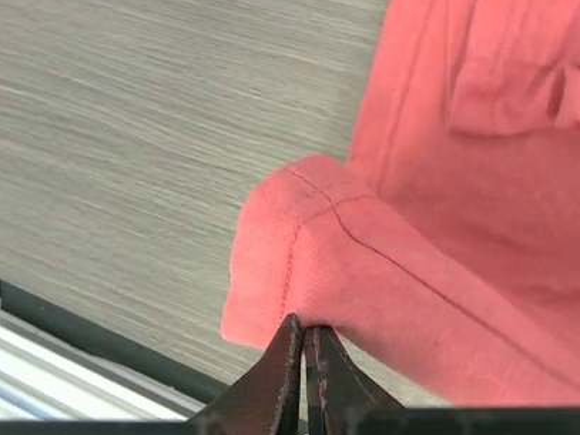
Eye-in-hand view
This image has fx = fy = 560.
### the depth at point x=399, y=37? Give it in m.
0.258 m

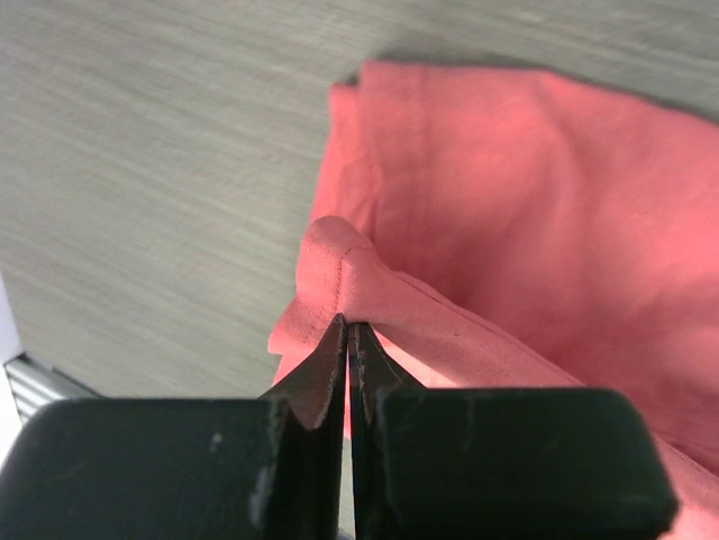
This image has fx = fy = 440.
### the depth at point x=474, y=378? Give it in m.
0.156 m

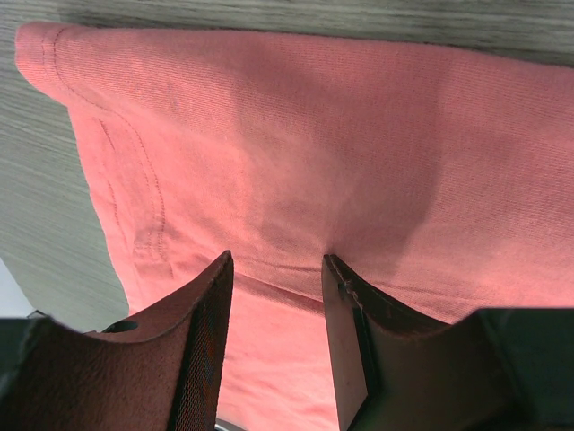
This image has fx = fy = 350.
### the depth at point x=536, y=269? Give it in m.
0.114 m

